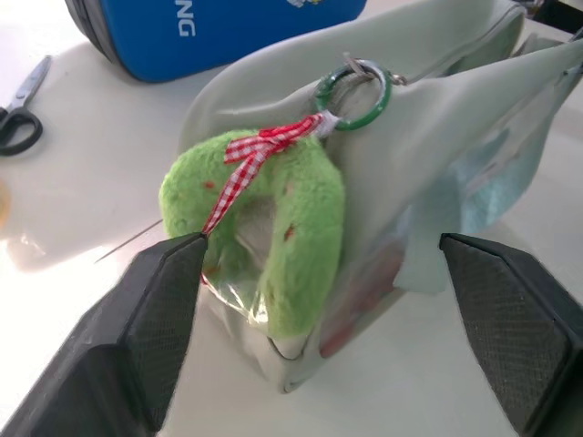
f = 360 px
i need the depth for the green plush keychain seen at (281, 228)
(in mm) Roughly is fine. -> 93
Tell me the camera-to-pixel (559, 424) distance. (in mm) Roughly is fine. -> 62
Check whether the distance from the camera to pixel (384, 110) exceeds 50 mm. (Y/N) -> Y
